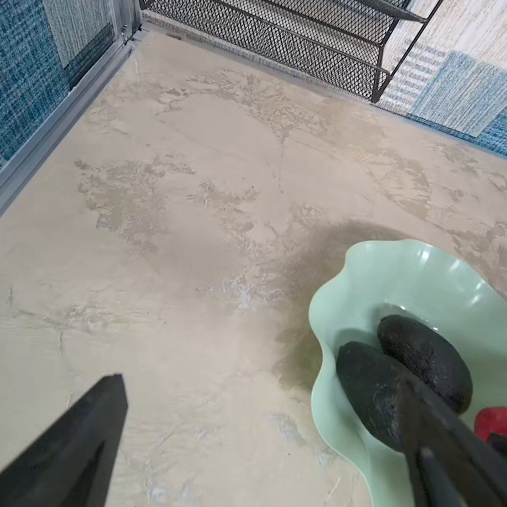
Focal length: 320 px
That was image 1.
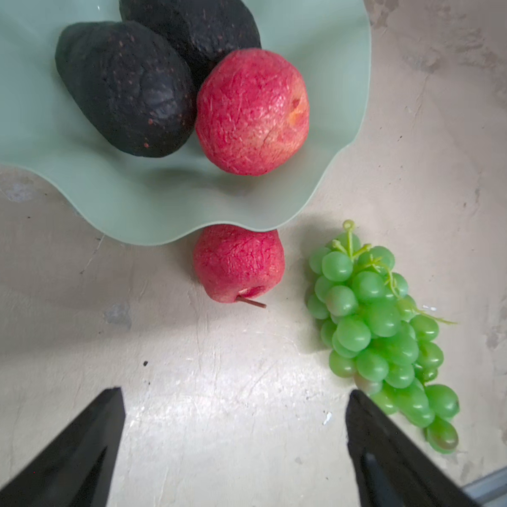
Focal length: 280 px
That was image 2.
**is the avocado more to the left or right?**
left

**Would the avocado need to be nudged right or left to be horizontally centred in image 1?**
left

